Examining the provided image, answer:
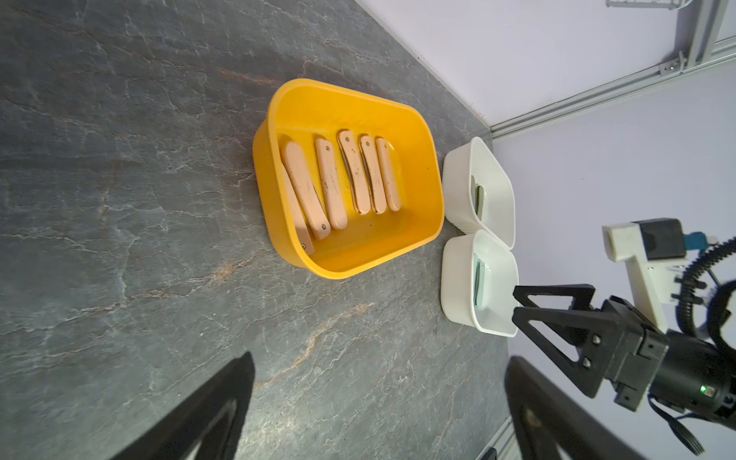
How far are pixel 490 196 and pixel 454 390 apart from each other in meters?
0.408

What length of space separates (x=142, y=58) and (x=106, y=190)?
0.099 metres

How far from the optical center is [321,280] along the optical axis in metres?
0.290

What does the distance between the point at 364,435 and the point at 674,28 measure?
843 mm

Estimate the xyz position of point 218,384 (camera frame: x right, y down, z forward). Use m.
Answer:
(-0.046, 0.045, 0.078)

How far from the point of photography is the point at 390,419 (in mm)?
342

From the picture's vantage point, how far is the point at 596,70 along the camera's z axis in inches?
23.05

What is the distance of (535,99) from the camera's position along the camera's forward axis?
681mm

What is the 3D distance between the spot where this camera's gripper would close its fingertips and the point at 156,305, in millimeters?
180

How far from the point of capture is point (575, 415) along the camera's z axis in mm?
67

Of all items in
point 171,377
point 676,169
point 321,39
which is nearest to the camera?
point 171,377

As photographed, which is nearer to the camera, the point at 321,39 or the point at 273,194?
the point at 273,194

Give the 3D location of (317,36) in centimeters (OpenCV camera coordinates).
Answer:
(-6.6, -22.2, 32.2)

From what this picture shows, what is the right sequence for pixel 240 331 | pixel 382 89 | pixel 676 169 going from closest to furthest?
1. pixel 240 331
2. pixel 382 89
3. pixel 676 169

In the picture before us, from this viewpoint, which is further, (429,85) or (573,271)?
(573,271)

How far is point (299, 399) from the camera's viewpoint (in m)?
0.256

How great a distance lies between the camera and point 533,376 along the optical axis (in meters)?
0.081

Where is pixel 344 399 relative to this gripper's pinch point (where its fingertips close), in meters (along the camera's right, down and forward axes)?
(-0.031, 0.133, 0.198)

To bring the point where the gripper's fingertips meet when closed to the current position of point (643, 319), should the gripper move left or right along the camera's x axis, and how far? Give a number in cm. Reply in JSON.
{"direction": "right", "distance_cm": 21.5}

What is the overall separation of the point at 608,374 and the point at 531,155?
0.686 meters

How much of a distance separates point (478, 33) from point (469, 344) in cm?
56.4

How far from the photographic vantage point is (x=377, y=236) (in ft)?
1.179

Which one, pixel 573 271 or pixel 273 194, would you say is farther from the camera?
pixel 573 271

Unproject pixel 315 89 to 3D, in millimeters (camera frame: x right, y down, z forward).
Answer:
(-49, -115, 230)

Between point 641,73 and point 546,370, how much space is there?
0.693 metres

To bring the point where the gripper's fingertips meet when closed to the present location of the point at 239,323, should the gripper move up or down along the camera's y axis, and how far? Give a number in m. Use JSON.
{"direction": "down", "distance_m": 0.028}

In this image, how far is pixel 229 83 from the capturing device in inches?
9.42
